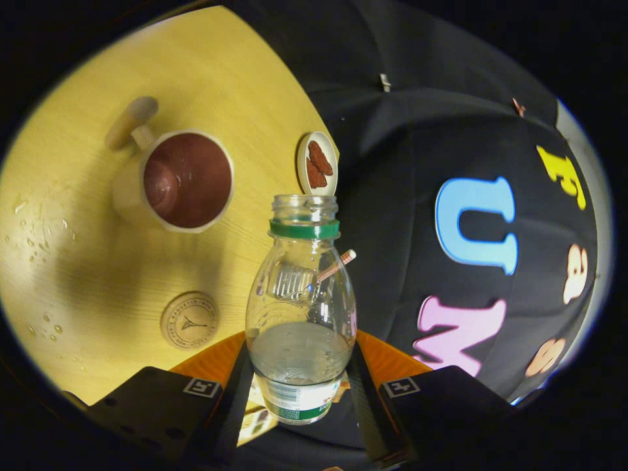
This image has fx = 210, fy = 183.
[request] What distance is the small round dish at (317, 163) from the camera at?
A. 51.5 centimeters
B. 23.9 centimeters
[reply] A
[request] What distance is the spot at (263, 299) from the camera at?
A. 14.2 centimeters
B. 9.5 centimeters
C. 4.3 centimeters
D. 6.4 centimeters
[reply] B
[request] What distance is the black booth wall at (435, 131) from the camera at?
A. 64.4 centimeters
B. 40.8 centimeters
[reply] A
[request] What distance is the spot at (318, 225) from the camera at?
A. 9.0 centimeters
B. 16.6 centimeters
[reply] A
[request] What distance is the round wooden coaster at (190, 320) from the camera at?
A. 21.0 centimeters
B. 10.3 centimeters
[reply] A
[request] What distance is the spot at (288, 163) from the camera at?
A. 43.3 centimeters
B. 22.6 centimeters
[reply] A
